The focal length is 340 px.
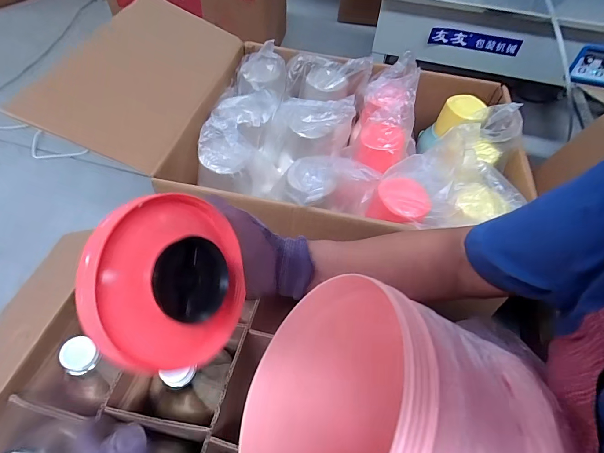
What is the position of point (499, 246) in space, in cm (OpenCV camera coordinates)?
(18.3, 1.9, 31.7)

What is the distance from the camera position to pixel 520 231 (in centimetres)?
30.5

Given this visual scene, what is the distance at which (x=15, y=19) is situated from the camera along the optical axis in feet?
5.646

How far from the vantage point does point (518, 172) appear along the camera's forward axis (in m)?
0.697

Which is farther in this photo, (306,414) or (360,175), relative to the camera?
(360,175)

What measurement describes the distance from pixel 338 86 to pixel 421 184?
33.2cm

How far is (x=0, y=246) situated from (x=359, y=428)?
121.5 cm

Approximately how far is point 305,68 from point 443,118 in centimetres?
35.4

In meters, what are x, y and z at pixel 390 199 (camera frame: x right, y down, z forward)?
(0.155, -0.047, 0.598)

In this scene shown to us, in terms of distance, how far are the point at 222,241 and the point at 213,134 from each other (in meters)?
0.361

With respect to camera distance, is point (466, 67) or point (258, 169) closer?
point (258, 169)

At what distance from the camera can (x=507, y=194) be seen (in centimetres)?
60.6

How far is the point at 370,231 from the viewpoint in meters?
0.568

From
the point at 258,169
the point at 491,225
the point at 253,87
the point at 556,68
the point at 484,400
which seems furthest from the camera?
the point at 556,68

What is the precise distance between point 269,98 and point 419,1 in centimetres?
65.5

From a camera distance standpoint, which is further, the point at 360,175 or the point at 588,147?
the point at 588,147

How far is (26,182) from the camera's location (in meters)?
1.107

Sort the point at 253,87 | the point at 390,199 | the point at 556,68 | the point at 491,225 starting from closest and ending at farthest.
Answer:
the point at 491,225
the point at 390,199
the point at 253,87
the point at 556,68

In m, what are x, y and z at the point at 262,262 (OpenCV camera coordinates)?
(-0.041, 0.037, 0.352)

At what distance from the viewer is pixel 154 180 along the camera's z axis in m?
0.596

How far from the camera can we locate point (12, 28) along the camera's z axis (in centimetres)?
172.7

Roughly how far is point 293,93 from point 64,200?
79.0 centimetres

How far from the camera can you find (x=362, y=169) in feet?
2.127
